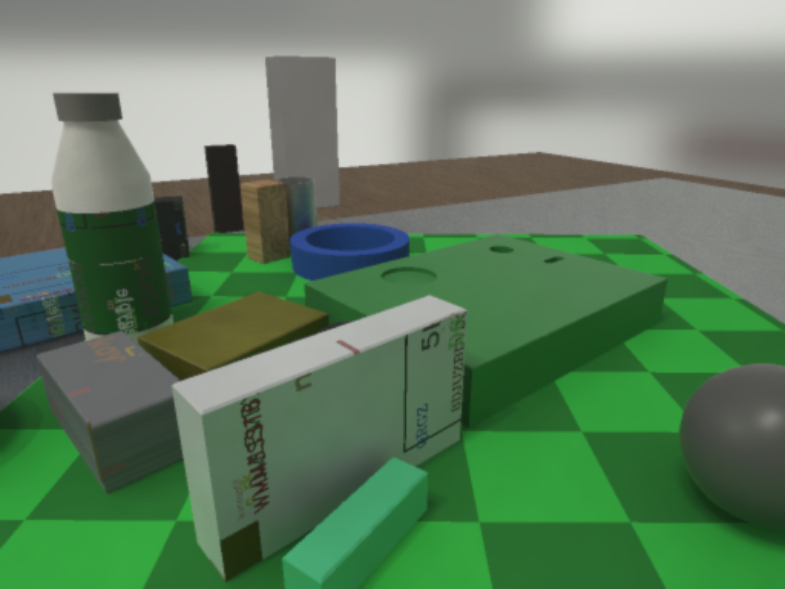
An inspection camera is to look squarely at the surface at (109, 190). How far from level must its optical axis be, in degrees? 1
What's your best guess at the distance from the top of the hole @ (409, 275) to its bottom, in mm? 3
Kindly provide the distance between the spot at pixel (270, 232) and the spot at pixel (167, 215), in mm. 91
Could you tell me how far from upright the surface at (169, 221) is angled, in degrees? 0
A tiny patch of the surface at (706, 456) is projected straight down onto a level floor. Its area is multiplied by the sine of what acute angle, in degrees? 1
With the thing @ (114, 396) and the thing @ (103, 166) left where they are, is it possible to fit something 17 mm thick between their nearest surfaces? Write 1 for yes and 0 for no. 1
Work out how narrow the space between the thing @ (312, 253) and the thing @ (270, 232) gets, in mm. 9
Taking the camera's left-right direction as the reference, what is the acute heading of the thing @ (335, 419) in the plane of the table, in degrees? 42
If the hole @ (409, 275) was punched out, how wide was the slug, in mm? 36
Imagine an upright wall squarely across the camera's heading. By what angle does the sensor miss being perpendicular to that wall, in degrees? 69
